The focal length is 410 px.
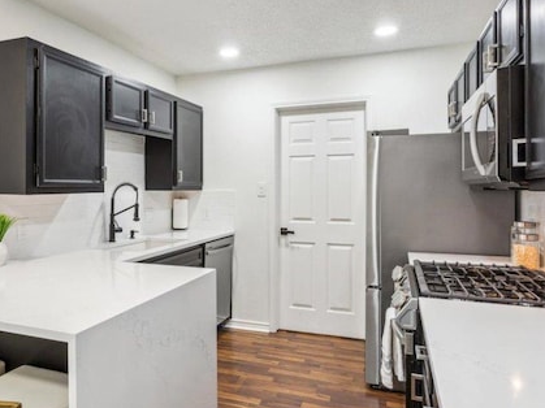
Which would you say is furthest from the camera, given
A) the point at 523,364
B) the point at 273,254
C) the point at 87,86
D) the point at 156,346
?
the point at 273,254

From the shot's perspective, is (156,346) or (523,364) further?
(156,346)

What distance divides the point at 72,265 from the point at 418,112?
2.90 metres

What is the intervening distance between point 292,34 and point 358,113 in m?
1.05

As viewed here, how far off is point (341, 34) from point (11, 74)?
2272 mm

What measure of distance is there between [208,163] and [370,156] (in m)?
1.77

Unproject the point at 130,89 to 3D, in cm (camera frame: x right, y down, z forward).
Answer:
(-102, -82, 284)

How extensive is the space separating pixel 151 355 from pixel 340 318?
2.65 m

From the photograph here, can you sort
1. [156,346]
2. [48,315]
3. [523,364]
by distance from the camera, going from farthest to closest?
[156,346], [48,315], [523,364]

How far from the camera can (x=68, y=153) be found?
7.50 ft

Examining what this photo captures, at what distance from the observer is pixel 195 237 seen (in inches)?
139

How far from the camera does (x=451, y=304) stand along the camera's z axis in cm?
163

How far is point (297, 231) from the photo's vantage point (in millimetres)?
4006

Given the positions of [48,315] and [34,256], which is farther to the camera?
[34,256]

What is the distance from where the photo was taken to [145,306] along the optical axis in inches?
58.0

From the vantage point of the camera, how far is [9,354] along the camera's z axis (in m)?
1.65

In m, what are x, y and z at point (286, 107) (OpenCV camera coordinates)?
(0.12, -0.90, 3.87)

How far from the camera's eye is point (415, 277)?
6.64 ft

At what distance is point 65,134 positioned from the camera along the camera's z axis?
2.26 metres

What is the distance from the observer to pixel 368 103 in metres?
3.66

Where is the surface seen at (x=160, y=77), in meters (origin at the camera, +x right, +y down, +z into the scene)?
(-1.09, -1.23, 3.89)

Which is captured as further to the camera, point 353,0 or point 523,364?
point 353,0

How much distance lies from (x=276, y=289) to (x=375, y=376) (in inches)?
53.1
